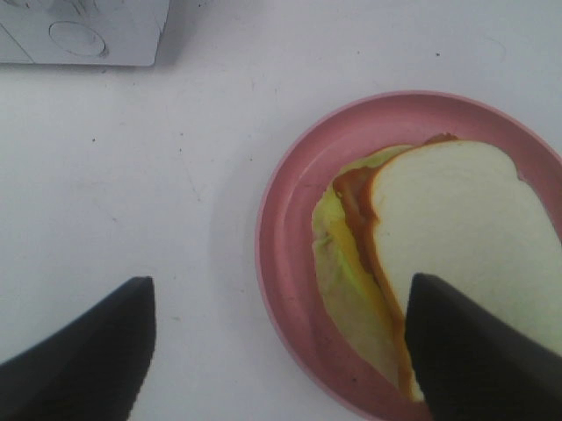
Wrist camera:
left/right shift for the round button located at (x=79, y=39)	left by 13.4 centimeters
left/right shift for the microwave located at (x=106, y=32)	left by 11.2 centimeters
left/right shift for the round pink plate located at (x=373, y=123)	right by 7.1 centimeters
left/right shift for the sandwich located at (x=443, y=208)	right by 9.6 centimeters
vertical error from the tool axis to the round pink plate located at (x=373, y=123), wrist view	up by 0.8 centimeters
